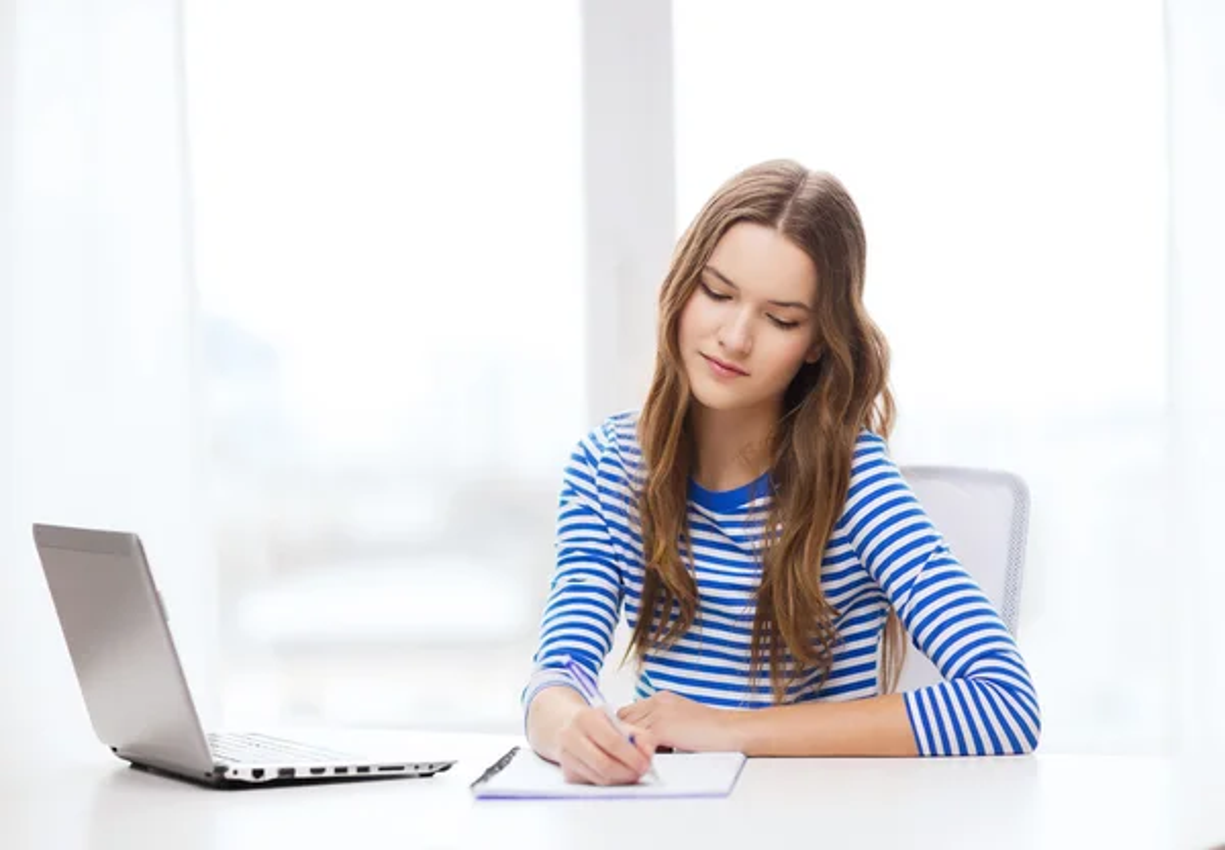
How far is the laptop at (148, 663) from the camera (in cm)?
213.5
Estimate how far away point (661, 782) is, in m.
2.06
